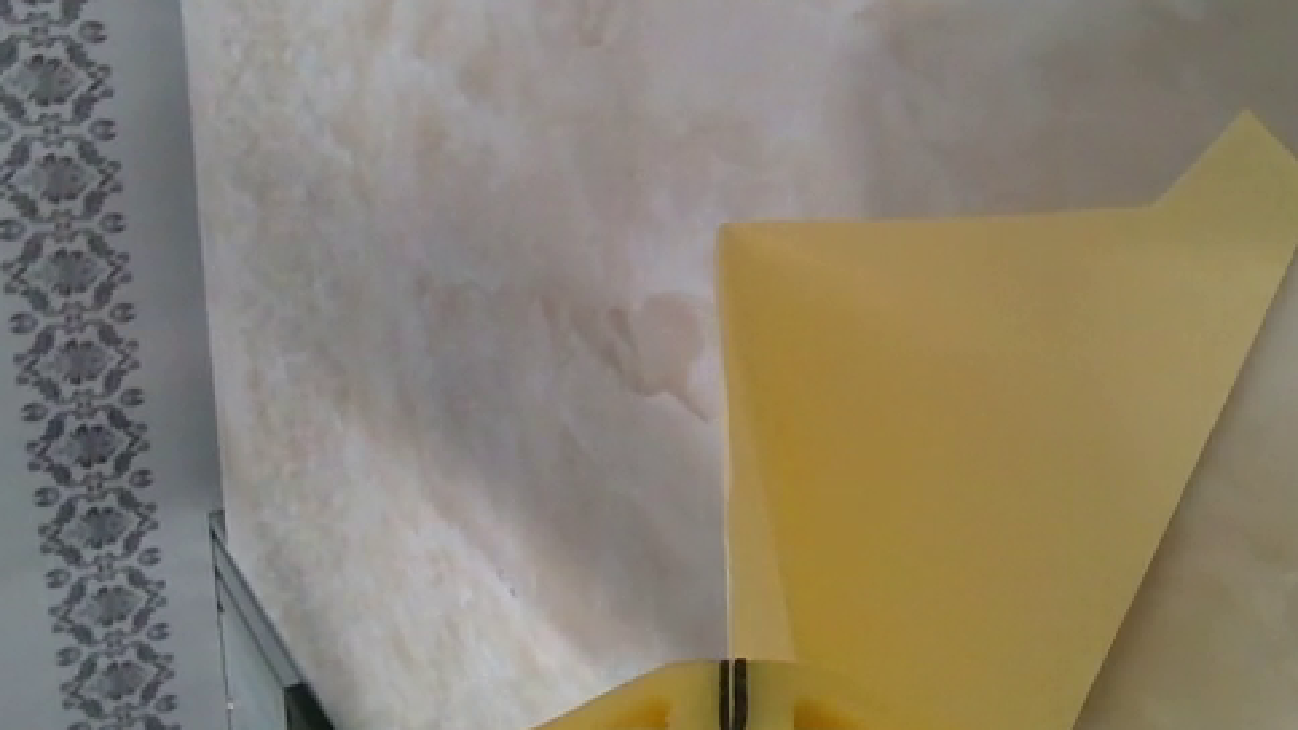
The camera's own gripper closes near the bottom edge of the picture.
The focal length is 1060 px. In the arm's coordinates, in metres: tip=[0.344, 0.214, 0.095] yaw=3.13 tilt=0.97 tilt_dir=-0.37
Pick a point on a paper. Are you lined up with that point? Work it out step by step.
Paper: pixel (998, 444)
Where the gripper would land if it went straight down: (1232, 521)
Offset right in the image ≈ -0.024 m
Offset up in the image ≈ 0.009 m
Image right, in the arm's axes = (cos(yaw), sin(yaw)) = (cos(3.13), sin(3.13)) = (-1.000, 0.012)
Image up, in the arm's axes = (-sin(yaw), cos(yaw)) = (-0.012, -1.000)
Move = offset right · image right + offset up · image up = -0.024 · (-1.000, 0.012) + 0.009 · (-0.012, -1.000) = (0.024, -0.009) m
New position = tip + move = (0.344, 0.214) + (0.024, -0.009) = (0.368, 0.205) m
Length of the move = √(0.024² + (-0.009)²) = 0.026 m
Lined up (within 0.02 m)? 0.026 ≥ 0.02, so no
